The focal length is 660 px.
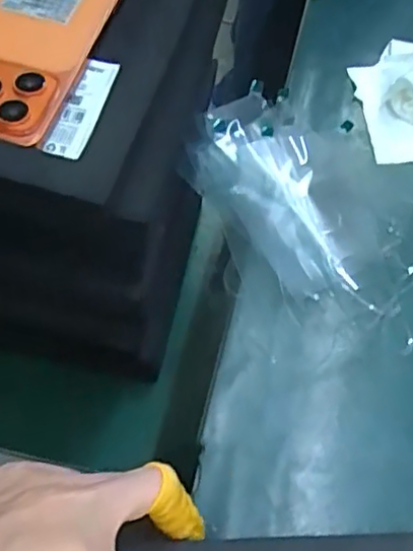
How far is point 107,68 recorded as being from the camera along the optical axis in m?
0.349

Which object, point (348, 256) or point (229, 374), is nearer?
point (229, 374)

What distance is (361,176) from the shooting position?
431 millimetres

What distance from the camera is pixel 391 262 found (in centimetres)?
39.4

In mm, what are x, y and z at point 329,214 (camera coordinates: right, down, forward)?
(79, -39, 419)

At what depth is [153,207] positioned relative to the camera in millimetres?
341

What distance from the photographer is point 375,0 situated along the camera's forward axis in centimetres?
49.9

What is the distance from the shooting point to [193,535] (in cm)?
30.2

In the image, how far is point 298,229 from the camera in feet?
1.344

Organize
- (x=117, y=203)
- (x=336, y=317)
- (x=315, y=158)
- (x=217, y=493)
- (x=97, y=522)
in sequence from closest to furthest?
(x=97, y=522), (x=117, y=203), (x=217, y=493), (x=336, y=317), (x=315, y=158)

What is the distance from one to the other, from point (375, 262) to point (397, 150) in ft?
0.313

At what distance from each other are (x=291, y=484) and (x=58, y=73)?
0.782ft

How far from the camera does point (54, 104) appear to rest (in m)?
0.327

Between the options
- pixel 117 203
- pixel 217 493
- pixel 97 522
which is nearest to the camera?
pixel 97 522

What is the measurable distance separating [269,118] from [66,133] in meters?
0.164

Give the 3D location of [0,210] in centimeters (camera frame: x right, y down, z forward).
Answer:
(-9.9, -3.2, 31.8)

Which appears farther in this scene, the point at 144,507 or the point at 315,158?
the point at 315,158

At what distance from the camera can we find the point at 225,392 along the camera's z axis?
1.146 ft

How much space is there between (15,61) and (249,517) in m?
0.256

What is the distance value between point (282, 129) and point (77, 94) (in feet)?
0.513

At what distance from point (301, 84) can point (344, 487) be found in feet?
0.878

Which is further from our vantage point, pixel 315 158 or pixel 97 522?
pixel 315 158

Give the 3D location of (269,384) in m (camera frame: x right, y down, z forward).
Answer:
(0.033, 0.057, 0.350)
